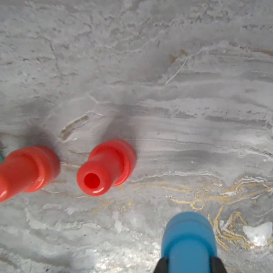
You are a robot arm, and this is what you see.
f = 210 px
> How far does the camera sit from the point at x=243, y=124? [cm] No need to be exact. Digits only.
13
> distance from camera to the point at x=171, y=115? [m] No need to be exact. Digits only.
0.14
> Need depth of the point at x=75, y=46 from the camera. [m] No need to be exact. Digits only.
0.15
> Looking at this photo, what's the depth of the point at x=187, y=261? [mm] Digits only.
79
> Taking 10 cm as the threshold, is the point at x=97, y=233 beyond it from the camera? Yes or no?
Yes
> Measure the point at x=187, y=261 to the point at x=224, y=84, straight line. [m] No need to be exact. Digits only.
0.10
